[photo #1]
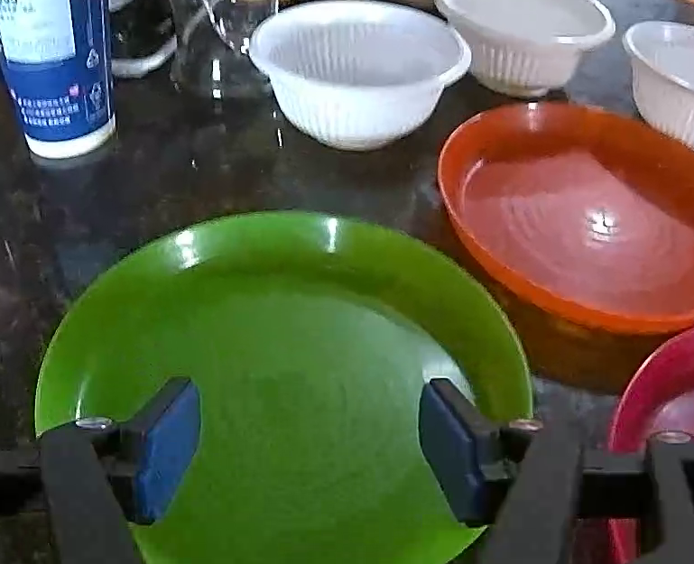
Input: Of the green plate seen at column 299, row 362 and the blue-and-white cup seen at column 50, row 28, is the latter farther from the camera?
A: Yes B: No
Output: A
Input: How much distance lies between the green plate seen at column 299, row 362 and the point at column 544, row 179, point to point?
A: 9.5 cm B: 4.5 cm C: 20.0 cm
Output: C
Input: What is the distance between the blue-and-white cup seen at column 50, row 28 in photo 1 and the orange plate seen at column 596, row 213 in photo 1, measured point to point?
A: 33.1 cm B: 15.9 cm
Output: A
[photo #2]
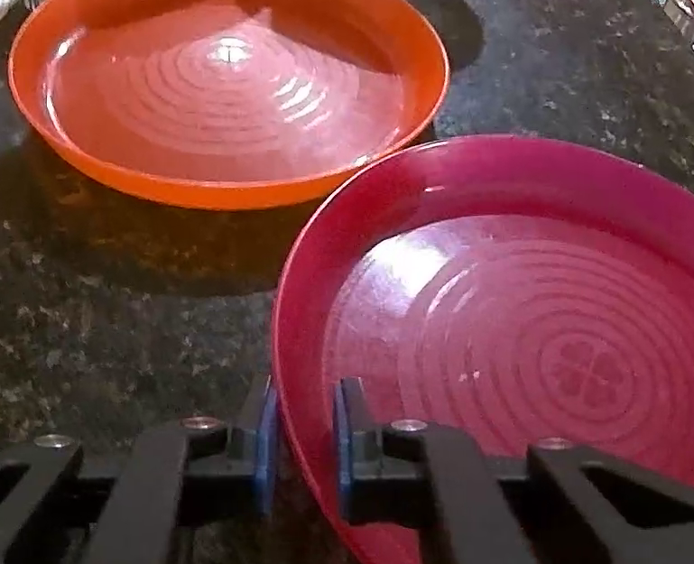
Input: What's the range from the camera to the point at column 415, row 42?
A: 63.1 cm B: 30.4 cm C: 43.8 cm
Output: B
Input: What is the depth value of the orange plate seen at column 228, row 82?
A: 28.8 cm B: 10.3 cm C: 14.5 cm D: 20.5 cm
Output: A
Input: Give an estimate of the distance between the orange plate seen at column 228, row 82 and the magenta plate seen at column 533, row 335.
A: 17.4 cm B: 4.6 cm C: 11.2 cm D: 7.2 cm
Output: A
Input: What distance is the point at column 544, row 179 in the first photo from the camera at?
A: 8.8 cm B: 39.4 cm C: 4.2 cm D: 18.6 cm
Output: B
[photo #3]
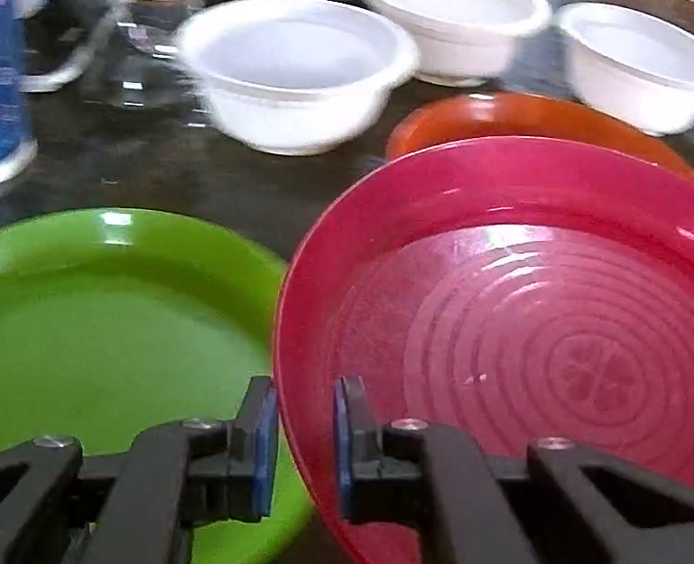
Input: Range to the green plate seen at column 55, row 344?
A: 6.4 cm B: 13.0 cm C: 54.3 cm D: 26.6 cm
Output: D
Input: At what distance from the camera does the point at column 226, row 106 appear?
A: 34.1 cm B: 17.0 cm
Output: A
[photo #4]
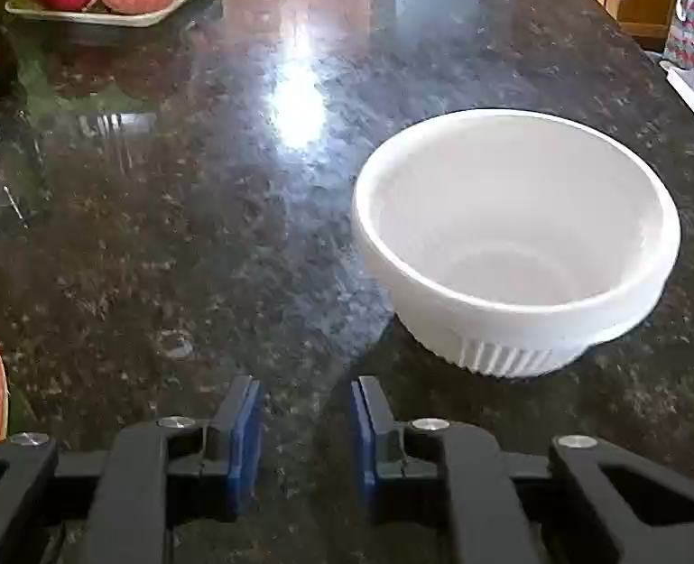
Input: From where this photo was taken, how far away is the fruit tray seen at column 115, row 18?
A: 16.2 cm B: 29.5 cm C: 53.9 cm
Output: C
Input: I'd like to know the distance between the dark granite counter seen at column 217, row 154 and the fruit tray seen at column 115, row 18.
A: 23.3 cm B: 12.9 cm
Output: A
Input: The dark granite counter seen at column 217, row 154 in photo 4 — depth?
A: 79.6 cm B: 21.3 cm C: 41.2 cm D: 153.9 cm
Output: C
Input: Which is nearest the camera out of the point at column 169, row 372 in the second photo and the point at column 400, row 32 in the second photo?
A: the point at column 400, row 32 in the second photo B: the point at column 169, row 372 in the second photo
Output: B
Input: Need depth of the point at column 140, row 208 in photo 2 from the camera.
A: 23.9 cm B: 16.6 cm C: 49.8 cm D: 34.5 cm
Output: A
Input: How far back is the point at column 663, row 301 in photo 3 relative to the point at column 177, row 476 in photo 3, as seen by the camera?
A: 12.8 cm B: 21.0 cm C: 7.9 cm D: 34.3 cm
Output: A
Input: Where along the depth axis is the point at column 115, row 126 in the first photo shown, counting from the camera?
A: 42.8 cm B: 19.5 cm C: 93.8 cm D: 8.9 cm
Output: A
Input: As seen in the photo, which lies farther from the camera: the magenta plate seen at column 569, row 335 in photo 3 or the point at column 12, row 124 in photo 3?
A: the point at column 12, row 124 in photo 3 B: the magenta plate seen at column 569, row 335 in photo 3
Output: A
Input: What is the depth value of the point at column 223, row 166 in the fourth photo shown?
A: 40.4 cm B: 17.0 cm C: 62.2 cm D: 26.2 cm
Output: A
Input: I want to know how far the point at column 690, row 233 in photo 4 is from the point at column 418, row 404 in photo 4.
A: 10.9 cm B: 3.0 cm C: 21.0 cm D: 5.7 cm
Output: C
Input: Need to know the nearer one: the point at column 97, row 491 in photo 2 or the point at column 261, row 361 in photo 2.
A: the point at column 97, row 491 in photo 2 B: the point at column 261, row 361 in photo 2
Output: A
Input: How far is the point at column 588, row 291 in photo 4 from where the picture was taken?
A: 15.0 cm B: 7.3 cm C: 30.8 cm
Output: C
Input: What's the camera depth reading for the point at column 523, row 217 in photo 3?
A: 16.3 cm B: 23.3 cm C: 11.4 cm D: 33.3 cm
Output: B
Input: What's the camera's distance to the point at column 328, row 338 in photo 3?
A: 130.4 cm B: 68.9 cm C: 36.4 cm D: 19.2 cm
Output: D
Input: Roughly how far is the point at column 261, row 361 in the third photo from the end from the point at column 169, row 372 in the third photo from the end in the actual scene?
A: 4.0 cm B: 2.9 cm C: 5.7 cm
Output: B
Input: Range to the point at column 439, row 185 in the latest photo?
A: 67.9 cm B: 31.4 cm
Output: B
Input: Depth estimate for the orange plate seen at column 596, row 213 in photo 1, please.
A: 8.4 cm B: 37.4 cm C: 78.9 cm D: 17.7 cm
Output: B
